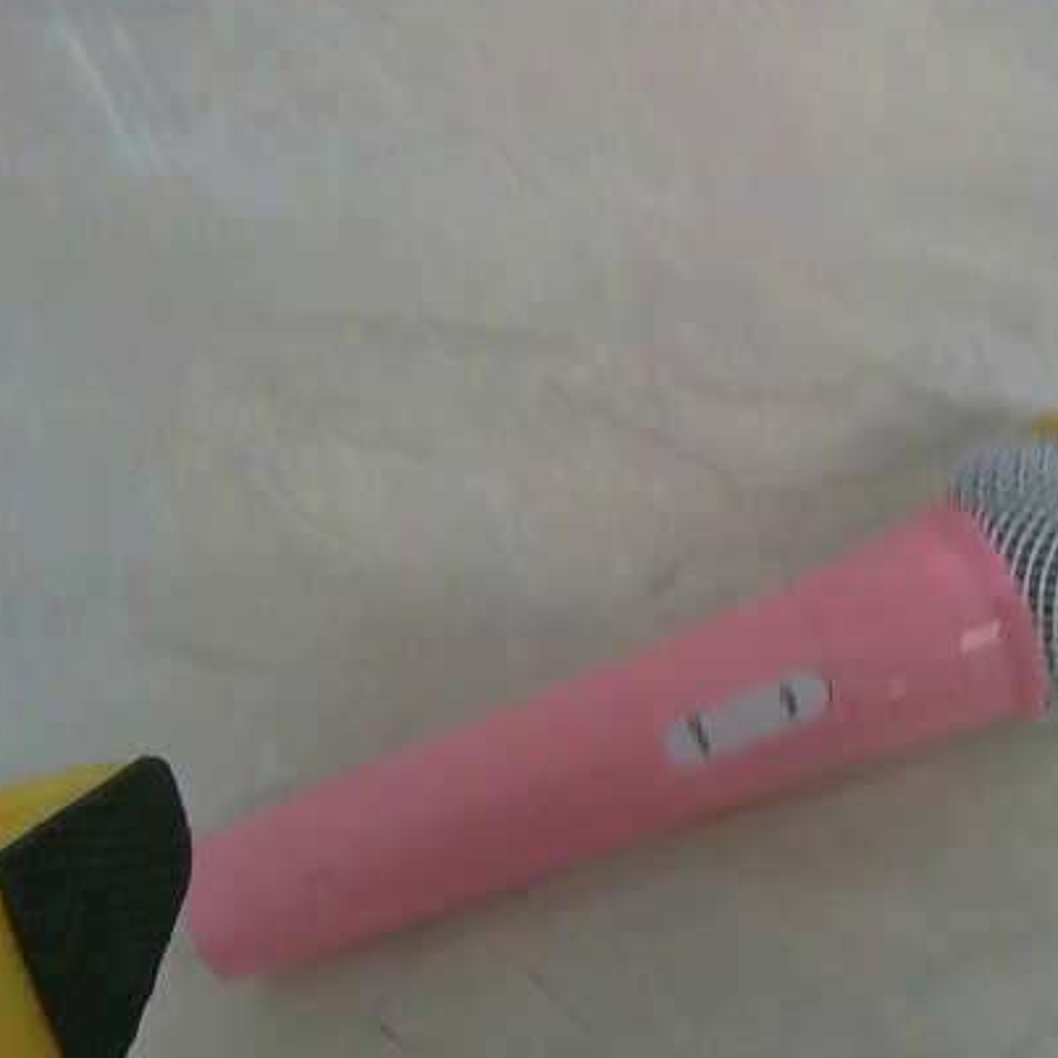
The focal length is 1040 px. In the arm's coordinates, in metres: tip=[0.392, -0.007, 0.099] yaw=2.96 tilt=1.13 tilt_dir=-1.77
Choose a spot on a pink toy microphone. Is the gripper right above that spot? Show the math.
Pink toy microphone: at (641, 744)
Going straight down, the gripper lands at: (663, 997)
Error right in the image ≈ -0.004 m
Error up in the image ≈ 0.029 m
Image right, in the arm's axes = (cos(yaw), sin(yaw)) = (cos(2.96), sin(2.96)) = (-0.984, 0.181)
Image up, in the arm's axes = (-sin(yaw), cos(yaw)) = (-0.181, -0.984)
Move = error right × image right + error up × image up = -0.004 × (-0.984, 0.181) + 0.029 × (-0.181, -0.984) = (-0.001, -0.029) m
Target = tip + move = (0.392, -0.007) + (-0.001, -0.029) = (0.391, -0.036) m
Length of the move = √((-0.001)² + (-0.029)²) = 0.029 m
Lined up (within 0.02 m)? 0.029 ≥ 0.02, so no
